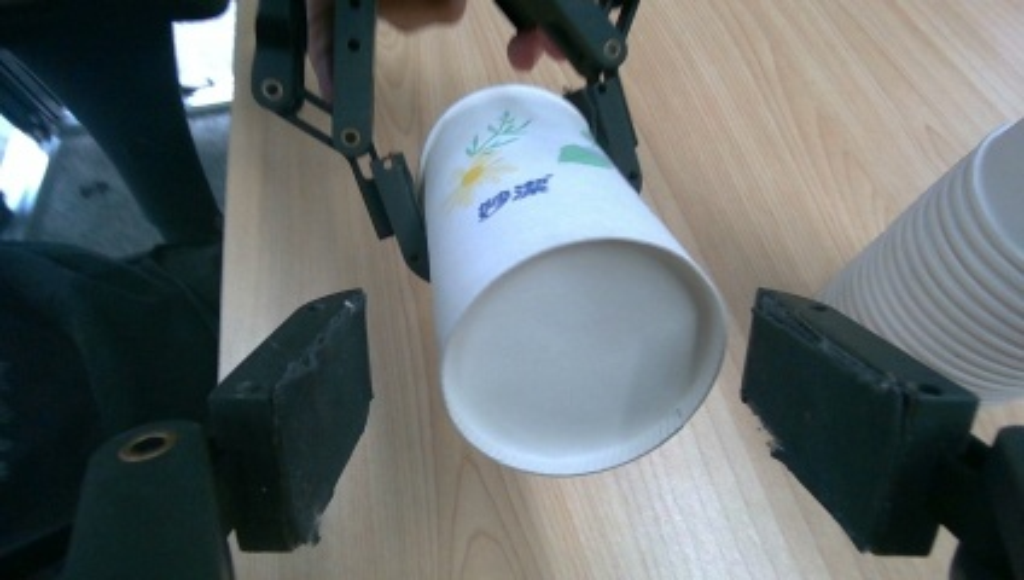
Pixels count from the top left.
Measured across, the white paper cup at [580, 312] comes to 48 mm.
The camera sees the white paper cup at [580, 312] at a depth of 99 mm.
